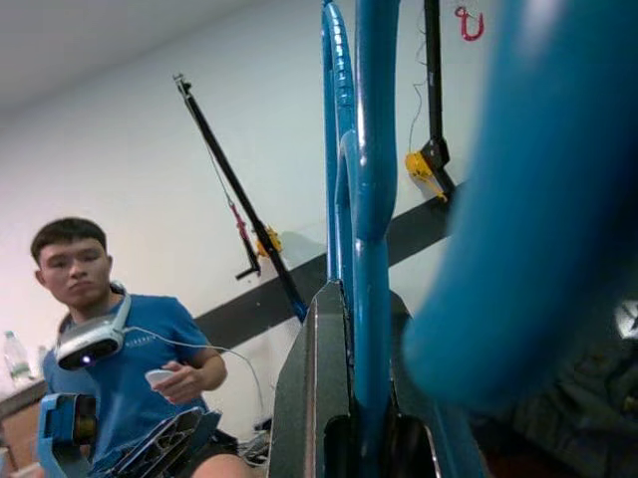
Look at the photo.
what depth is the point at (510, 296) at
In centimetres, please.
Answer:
Around 5.4 cm.
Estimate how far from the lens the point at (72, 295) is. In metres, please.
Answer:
That's 1.098 m.
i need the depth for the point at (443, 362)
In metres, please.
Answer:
Estimated at 0.063 m.
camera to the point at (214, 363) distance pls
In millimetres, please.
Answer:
Roughly 1116 mm from the viewpoint.
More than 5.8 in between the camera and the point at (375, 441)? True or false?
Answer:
False
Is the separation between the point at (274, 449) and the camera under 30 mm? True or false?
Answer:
False
